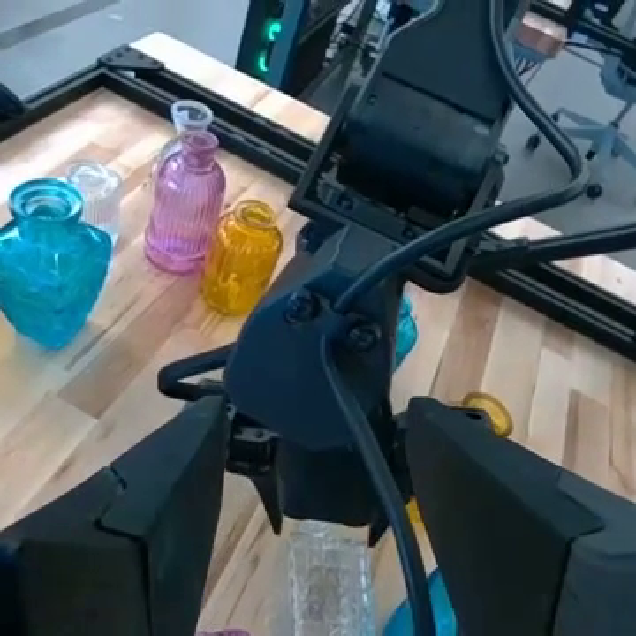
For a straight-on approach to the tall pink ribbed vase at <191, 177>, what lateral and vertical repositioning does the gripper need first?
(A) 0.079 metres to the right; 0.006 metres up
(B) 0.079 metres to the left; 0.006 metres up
(B)

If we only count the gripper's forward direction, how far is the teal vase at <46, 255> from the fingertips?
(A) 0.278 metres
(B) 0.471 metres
(A)

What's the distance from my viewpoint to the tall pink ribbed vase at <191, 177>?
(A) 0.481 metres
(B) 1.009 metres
(A)

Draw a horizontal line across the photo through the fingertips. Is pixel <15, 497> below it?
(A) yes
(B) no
(A)

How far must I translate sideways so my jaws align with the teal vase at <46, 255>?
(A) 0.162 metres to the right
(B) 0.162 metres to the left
(B)

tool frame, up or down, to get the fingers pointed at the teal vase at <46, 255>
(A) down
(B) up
(A)

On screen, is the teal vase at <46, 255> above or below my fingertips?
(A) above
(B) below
(A)

